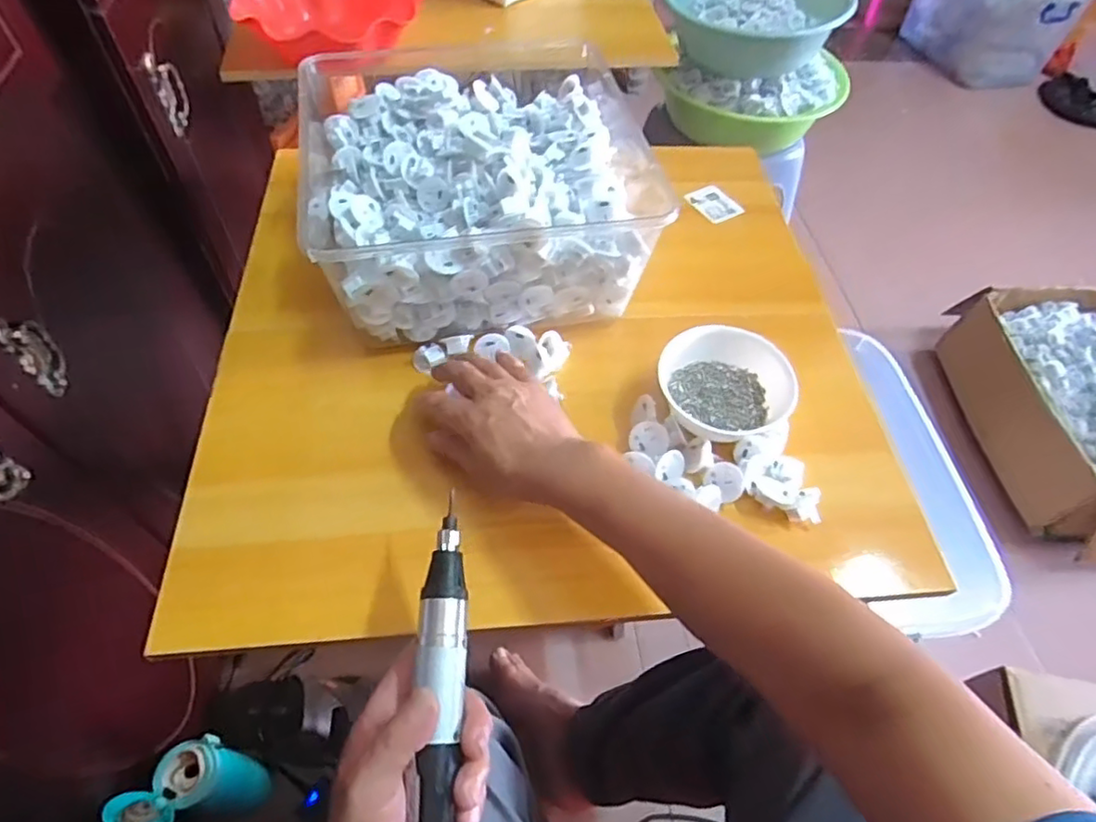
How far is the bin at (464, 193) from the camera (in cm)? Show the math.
Opposite edges: (297, 203), (679, 203)
Physical size ≈ 37.8 cm
Apparent size = 679 − 297 = 382 px
Focal length ≈ 640 px
Depth = focal length × physical size / apparent size = 640 × 37.8 / 382 = 63.3 cm
